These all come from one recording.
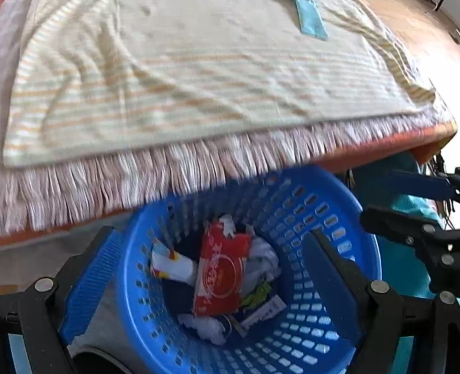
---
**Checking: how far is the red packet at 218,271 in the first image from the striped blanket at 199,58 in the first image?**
approx. 29 cm

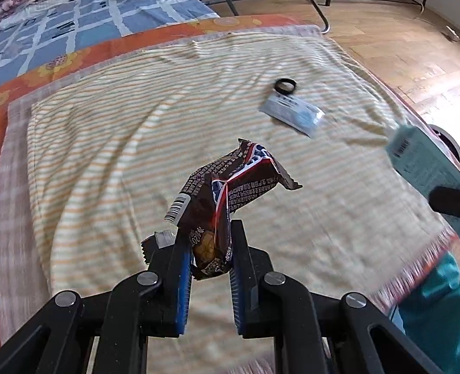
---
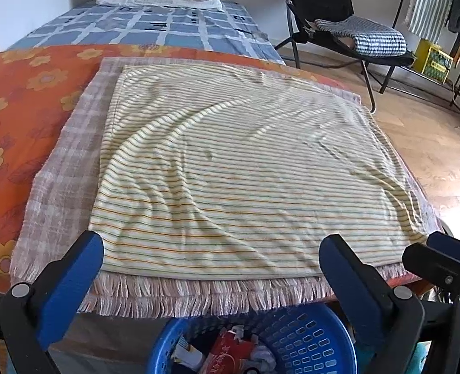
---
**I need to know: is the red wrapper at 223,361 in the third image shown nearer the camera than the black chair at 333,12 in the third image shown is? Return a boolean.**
true

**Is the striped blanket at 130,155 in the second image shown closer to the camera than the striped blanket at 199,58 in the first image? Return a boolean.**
false

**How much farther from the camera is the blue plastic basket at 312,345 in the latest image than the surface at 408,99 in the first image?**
6 cm

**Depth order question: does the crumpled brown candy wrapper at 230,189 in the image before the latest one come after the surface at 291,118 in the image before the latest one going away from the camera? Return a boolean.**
false

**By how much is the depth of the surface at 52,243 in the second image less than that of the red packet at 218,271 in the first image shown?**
15 cm

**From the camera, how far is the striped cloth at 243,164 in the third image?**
approx. 37 cm

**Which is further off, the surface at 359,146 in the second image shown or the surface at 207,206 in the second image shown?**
the surface at 359,146 in the second image shown

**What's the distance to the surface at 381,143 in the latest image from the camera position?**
approx. 53 cm

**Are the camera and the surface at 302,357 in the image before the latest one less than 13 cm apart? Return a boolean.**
true

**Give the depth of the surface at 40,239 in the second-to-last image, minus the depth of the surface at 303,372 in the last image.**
-12 cm

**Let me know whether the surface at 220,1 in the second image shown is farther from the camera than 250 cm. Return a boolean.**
false

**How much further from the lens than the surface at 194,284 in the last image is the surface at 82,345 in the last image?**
approx. 15 cm

